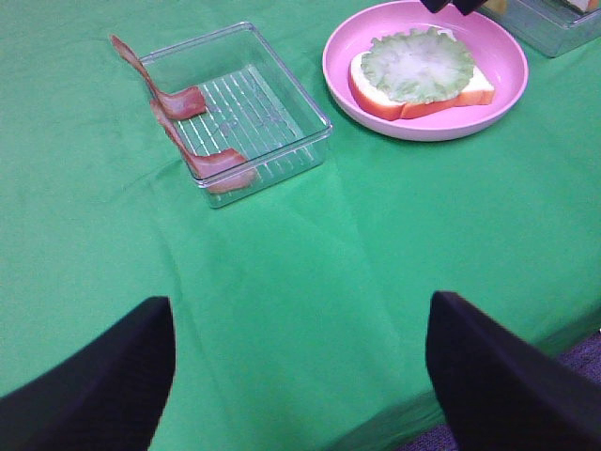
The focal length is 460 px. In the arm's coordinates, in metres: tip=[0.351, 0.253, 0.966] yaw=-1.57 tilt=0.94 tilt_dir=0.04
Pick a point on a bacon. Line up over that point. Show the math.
Bacon: at (180, 105)
Where the gripper would land: (311, 440)
Error right in the image ≈ -0.136 m
Error up in the image ≈ 0.325 m
Image right, in the arm's axes = (cos(yaw), sin(yaw)) = (cos(-1.57), sin(-1.57)) = (0.001, -1.000)
Image up, in the arm's axes = (-sin(yaw), cos(yaw)) = (1.000, 0.001)
Move = error right × image right + error up × image up = -0.136 × (0.001, -1.000) + 0.325 × (1.000, 0.001) = (0.325, 0.136) m
Target = tip + move = (0.351, 0.253) + (0.325, 0.136) = (0.676, 0.389) m
Length of the move = √(0.325² + 0.136²) = 0.352 m
Lined up to begin with (within 0.02 m)? 0.352 ≥ 0.02, so no
